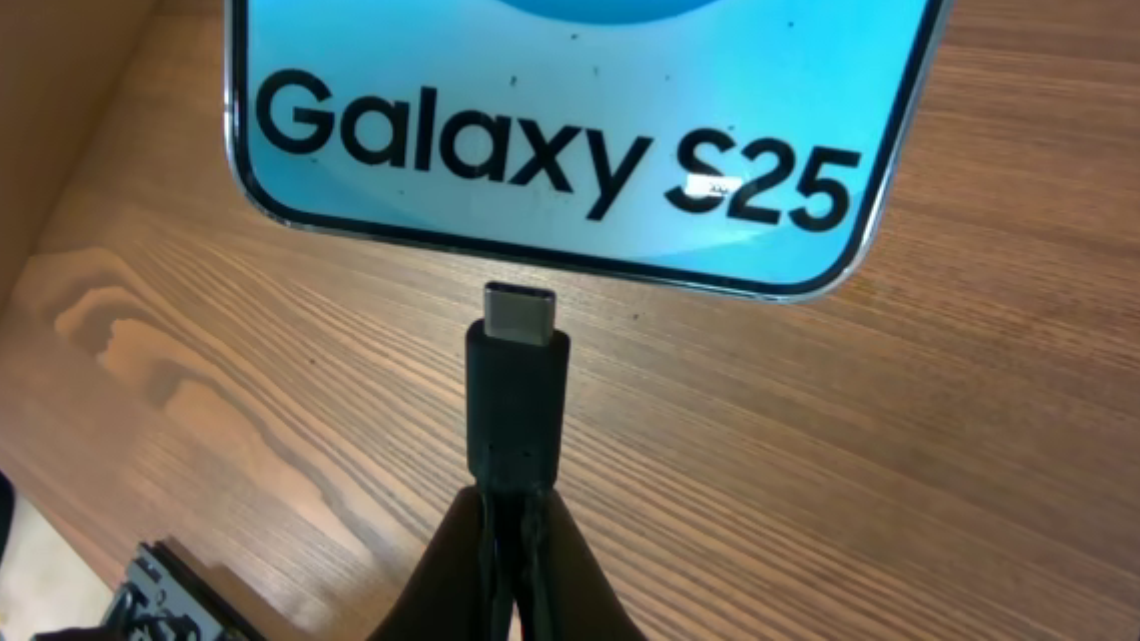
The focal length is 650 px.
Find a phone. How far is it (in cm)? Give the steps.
Position in the image: (600, 97)
Edges: (227, 110), (912, 110)
Apparent size = 912 - 227 = 685 px
Real size ≈ 7.0 cm
Distance from the camera = focal length × real size / apparent size = 650 × 7.0 / 685 = 6.6 cm
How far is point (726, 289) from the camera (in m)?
0.069
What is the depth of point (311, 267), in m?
0.532
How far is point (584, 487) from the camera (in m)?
0.381
